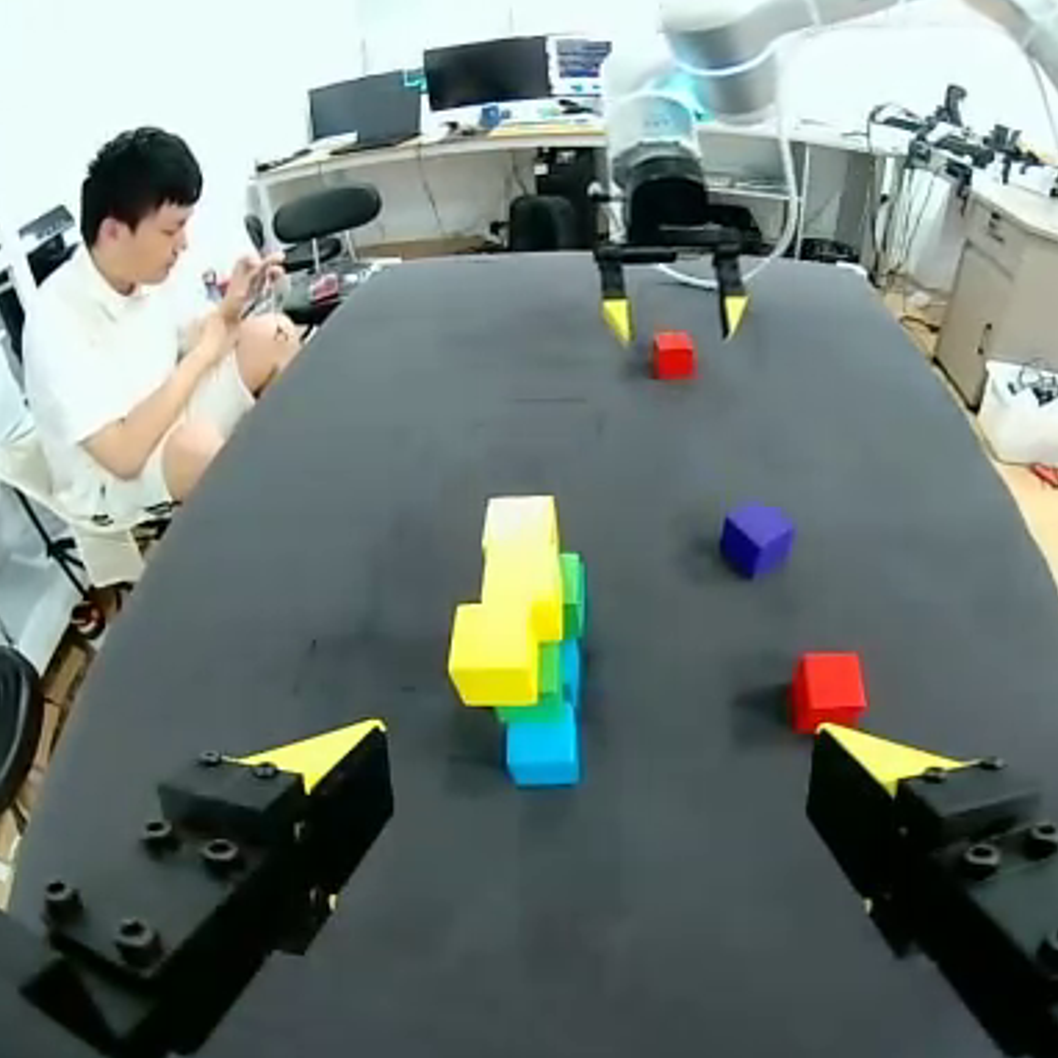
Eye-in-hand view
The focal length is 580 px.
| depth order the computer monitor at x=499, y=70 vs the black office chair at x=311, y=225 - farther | the computer monitor |
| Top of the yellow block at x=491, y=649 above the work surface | 89mm |
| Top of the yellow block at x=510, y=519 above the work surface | 90mm |
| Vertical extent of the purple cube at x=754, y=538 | 30mm |
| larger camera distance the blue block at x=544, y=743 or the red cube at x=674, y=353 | the red cube |
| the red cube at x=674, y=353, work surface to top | 30mm |
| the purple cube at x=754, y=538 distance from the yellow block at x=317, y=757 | 282mm |
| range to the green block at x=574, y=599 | 292mm |
